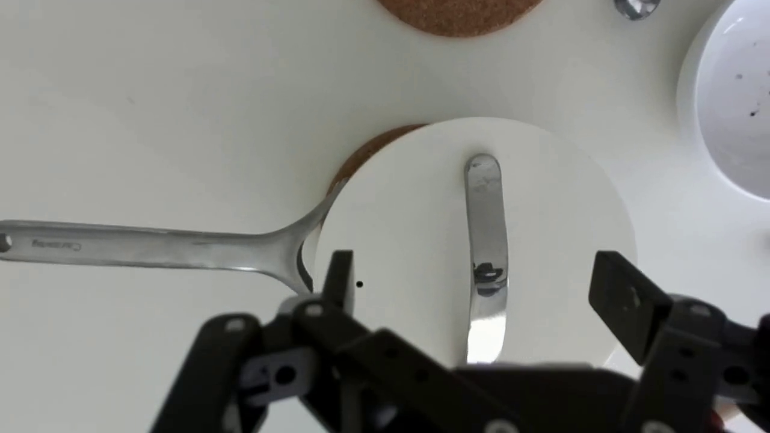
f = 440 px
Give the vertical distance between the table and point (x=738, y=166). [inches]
Point (x=738, y=166) is 0.9 inches above the table.
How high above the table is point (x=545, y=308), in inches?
Relative to the table, the height of point (x=545, y=308) is 5.0 inches.
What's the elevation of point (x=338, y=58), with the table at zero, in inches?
Relative to the table, the height of point (x=338, y=58) is 0.0 inches.
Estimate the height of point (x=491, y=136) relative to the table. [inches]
Measured up from the table, point (x=491, y=136) is at 4.8 inches.
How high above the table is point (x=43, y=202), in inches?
Relative to the table, the height of point (x=43, y=202) is 0.0 inches.
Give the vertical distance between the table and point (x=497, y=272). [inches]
Measured up from the table, point (x=497, y=272) is at 5.8 inches.
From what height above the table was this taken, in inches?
The camera is 15.2 inches above the table.
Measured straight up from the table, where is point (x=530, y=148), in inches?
Relative to the table, the height of point (x=530, y=148) is 4.8 inches.
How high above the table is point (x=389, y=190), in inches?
Point (x=389, y=190) is 4.9 inches above the table.
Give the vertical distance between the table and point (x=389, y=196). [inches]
Measured up from the table, point (x=389, y=196) is at 4.9 inches.
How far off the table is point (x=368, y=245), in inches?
Measured up from the table, point (x=368, y=245) is at 4.9 inches.
